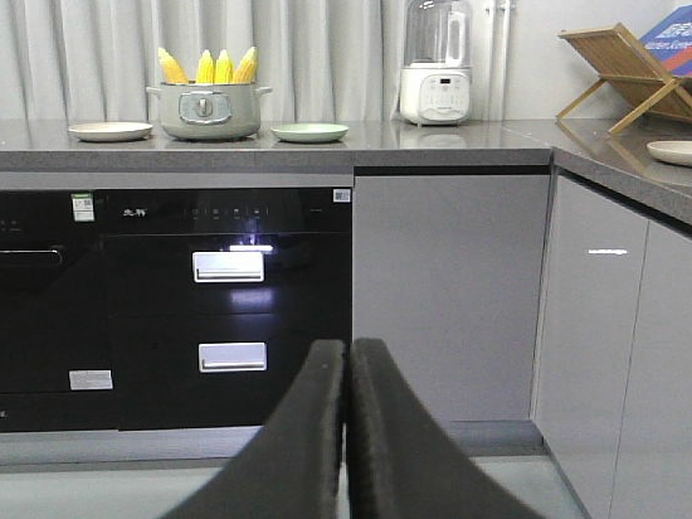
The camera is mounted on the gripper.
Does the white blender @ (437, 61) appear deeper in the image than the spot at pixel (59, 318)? yes
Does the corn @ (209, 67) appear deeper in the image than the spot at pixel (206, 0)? no
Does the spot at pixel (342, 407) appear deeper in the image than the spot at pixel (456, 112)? no
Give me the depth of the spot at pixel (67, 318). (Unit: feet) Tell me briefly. About 4.9 feet from the camera.
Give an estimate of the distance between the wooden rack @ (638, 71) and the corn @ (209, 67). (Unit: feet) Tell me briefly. About 3.7 feet apart.
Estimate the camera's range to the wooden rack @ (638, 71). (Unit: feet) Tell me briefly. Somewhere near 5.3 feet.
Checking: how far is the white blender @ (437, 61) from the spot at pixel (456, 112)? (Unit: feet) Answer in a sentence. My estimate is 0.6 feet.
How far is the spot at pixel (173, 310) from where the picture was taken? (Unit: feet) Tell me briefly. About 5.0 feet.
